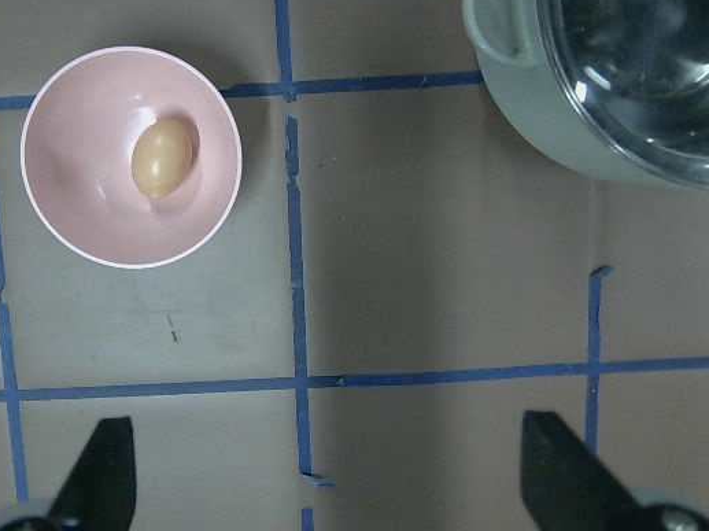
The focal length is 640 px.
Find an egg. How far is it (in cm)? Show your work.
Pixel: (165, 150)
Opposite edges: (162, 118), (162, 196)
Span in the image = 196 − 118 = 78 px
True span ≈ 5.7 cm
Distance = focal length × true span ÷ span in the image = 640 × 5.7 ÷ 78 = 46.8 cm
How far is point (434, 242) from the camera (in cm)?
50.6
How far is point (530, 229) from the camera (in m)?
0.505
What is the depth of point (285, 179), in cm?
50.0
